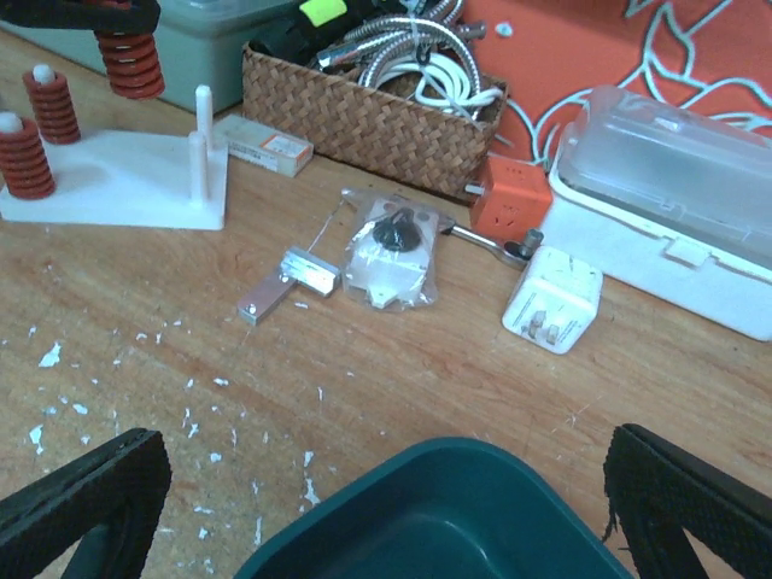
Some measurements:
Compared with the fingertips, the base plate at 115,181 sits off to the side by 0.226 m left.
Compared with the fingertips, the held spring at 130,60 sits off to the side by 0.142 m left.
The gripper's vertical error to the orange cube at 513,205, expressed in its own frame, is 0.057 m down.
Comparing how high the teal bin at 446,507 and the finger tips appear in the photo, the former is lower.
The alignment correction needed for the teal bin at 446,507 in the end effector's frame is 0.033 m right and 0.150 m down.
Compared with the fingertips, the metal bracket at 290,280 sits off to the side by 0.075 m left.
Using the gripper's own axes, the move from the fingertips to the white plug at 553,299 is 0.120 m right, 0.091 m down and 0.235 m forward.
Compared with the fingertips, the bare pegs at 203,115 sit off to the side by 0.166 m left.
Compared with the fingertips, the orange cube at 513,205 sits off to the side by 0.115 m right.
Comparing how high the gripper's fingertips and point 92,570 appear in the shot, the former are higher.
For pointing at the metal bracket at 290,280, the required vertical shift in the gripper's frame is down.
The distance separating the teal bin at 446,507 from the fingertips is 0.185 m.
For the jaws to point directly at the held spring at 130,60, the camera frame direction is up.
